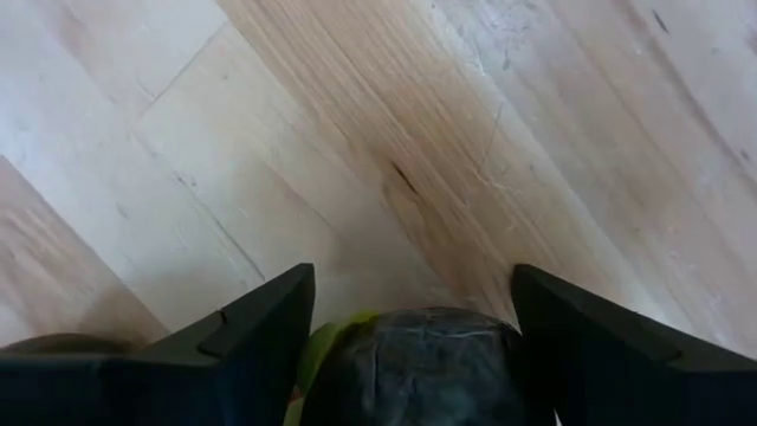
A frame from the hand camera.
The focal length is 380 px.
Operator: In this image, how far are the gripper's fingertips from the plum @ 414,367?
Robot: about 1.5 inches
